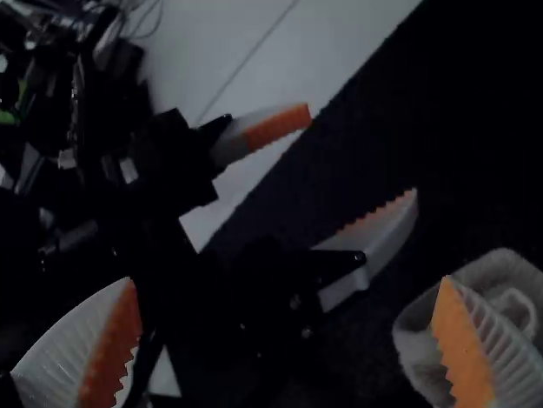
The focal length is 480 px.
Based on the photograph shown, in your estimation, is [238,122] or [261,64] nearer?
[238,122]

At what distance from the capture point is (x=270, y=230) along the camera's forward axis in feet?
1.37

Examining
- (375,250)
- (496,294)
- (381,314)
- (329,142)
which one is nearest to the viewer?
(375,250)

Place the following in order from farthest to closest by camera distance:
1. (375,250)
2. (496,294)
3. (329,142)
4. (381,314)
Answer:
(329,142), (381,314), (496,294), (375,250)

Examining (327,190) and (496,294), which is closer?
(496,294)

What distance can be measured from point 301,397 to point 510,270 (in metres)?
0.19

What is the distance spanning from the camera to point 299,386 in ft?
1.11

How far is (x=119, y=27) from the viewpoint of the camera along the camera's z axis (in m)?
1.06

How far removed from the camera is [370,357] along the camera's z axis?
0.30 m

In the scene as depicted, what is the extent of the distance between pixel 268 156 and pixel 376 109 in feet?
0.41

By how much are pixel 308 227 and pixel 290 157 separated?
2.99 inches

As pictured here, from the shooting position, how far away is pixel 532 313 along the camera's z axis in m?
0.21

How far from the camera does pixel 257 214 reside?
0.44m

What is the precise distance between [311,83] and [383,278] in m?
0.22

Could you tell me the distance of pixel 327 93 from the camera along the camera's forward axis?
16.85 inches

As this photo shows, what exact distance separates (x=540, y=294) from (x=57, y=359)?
0.23 meters

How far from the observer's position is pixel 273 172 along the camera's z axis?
440 millimetres

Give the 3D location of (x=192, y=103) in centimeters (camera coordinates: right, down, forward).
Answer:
(-10.5, -13.4, 62.2)

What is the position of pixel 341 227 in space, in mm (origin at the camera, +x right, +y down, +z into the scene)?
(52, 18, 362)

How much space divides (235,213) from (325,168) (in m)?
0.11

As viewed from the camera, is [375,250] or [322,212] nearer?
[375,250]

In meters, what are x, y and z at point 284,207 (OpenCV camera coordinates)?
(0.011, 0.003, 0.414)

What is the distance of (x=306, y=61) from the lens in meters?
0.47
